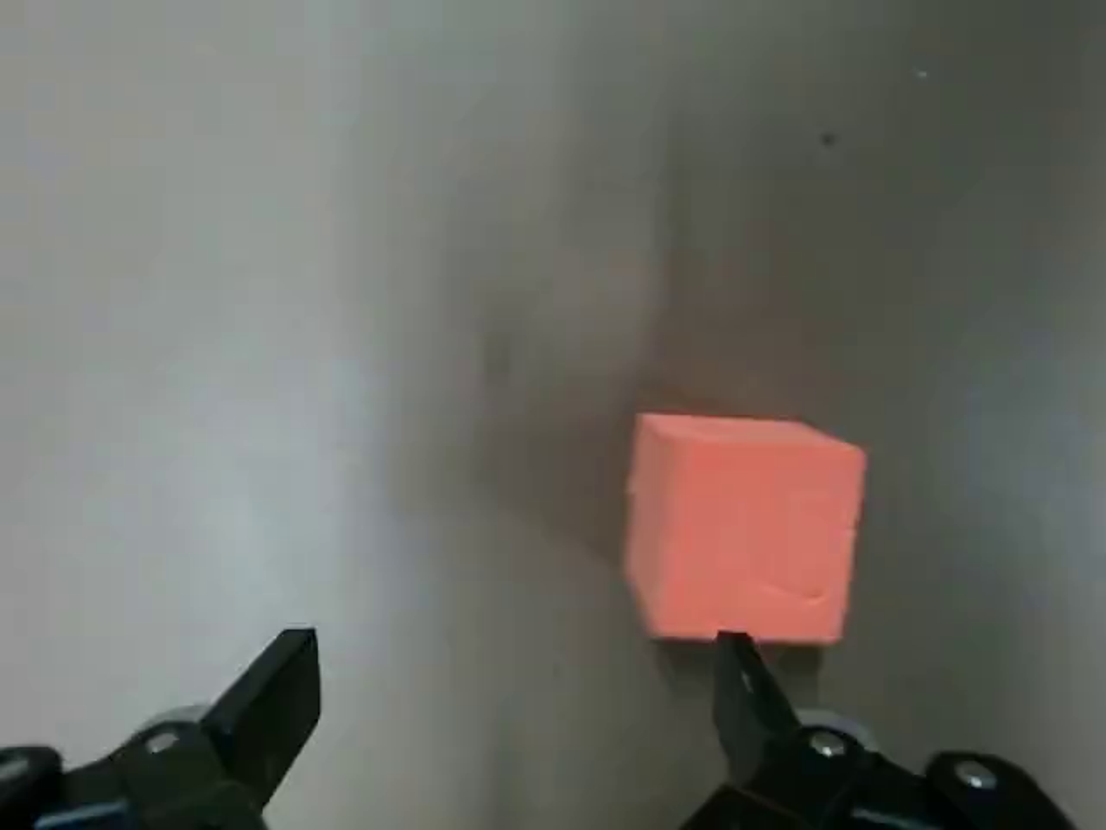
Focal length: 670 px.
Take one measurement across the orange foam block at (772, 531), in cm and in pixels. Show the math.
Real size: about 7.3 cm
Edge pixels: (632, 523), (852, 537)
Size in pixels = sqrt((852 - 632)^2 + (537 - 523)^2) = 220 px
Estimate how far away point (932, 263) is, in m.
0.249
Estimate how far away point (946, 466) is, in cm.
26.2
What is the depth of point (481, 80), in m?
0.233
